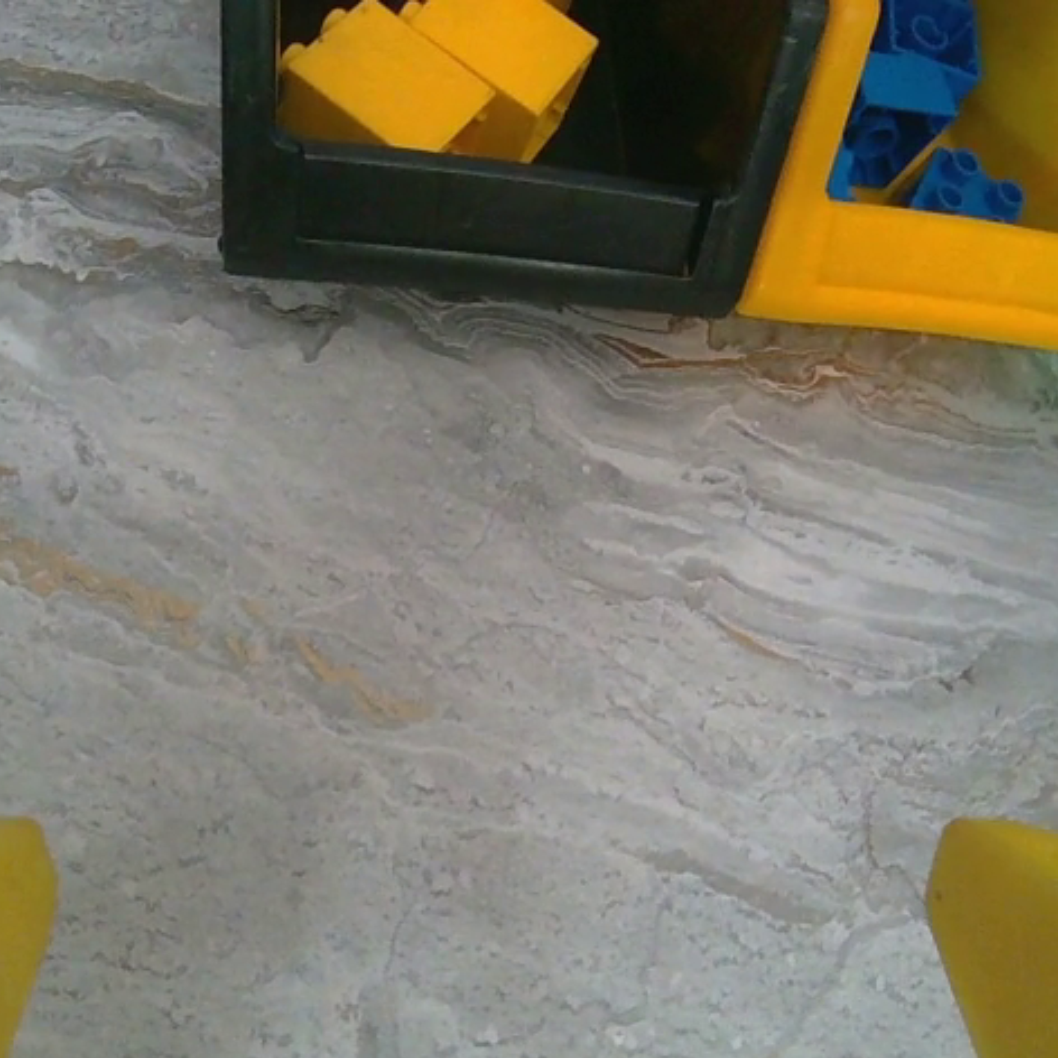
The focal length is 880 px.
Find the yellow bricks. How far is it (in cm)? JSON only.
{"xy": [424, 68], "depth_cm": 20.5}
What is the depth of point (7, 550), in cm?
18.2
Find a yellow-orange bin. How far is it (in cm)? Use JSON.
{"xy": [960, 256], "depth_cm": 21.8}
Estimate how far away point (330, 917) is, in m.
0.176
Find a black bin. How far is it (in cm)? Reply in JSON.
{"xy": [489, 214], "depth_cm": 19.1}
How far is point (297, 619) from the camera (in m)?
0.192
